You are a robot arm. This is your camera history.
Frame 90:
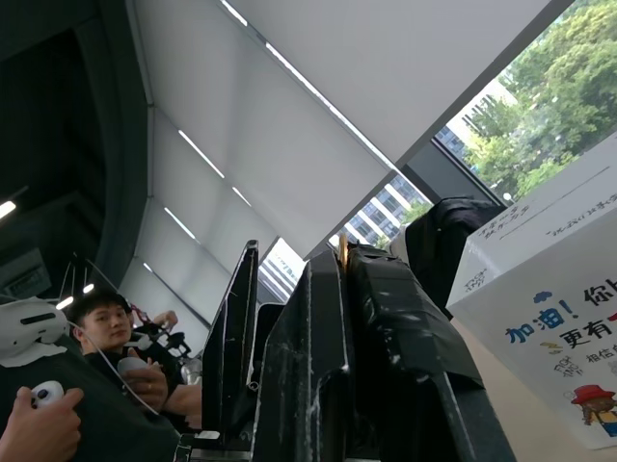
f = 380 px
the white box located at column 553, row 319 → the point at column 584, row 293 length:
1 inch
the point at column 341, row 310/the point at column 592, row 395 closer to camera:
The point at column 341, row 310
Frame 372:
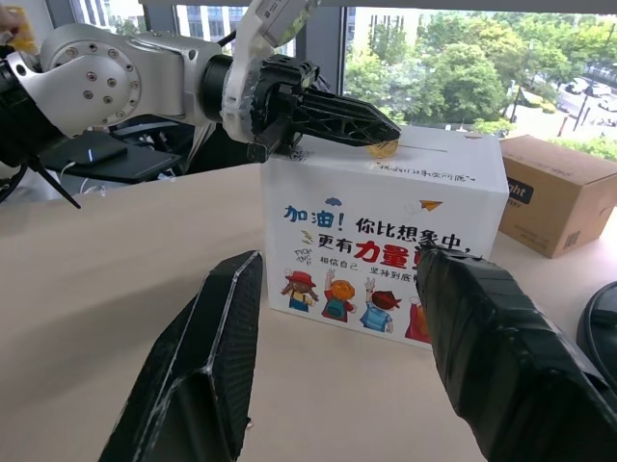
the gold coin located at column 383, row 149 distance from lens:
10 inches
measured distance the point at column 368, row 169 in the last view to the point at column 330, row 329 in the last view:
5 inches
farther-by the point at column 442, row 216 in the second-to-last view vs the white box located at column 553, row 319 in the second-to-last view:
30 inches
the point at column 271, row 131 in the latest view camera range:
9 inches
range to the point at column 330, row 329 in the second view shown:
12 inches
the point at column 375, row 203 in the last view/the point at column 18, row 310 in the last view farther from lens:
The point at column 18, row 310 in the last view
